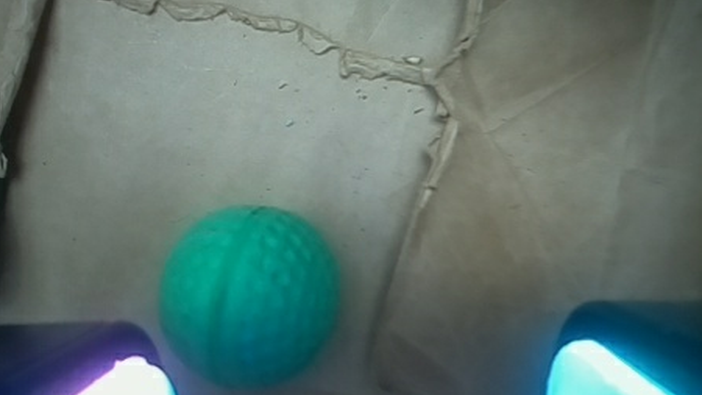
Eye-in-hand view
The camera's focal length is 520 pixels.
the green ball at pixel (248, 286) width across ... 4 cm
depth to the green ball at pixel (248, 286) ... 10 cm
